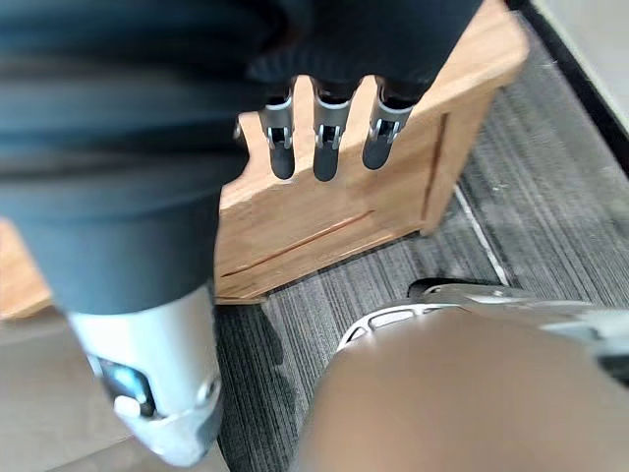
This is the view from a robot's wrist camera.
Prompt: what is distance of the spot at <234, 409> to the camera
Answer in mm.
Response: The spot at <234, 409> sits about 623 mm away.

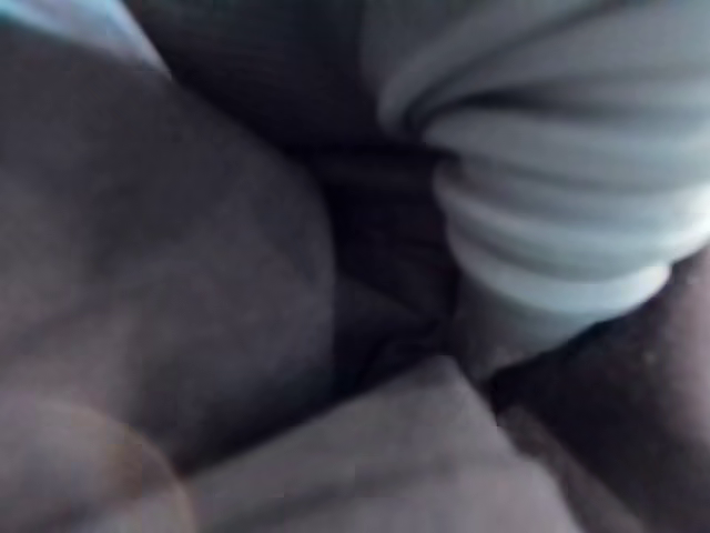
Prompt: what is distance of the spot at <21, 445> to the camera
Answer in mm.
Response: The spot at <21, 445> sits about 113 mm away.

